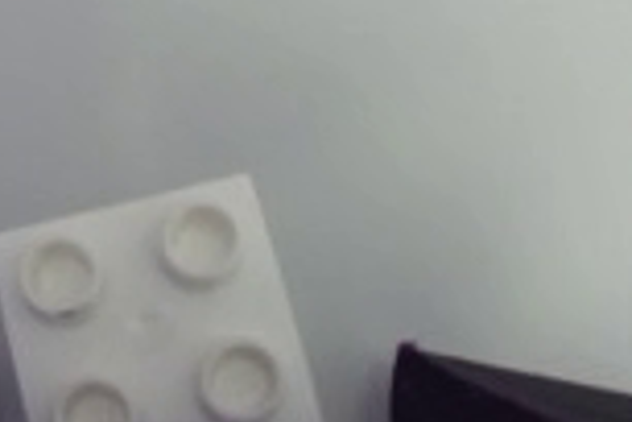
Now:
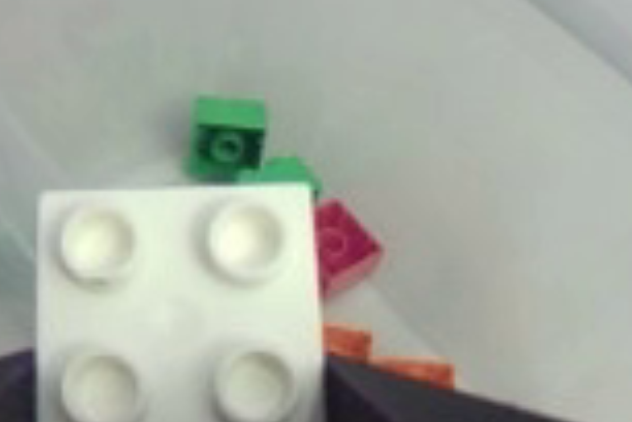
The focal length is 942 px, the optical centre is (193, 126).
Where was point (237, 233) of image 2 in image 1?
moved
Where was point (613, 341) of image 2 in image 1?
out of view
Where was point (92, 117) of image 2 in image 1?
out of view
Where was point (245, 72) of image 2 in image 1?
out of view
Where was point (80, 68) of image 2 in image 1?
out of view
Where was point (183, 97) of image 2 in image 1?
out of view
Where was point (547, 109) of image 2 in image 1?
out of view
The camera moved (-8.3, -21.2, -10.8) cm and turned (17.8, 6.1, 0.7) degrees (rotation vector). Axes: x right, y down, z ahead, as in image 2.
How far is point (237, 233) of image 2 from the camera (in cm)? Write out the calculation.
Match in image 1: it moved, so can't triangulate
Depth by eye: about 9.8 cm
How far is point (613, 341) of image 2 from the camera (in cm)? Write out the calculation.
Match in image 1: out of view, so can't triangulate
Depth by eye: about 29.9 cm
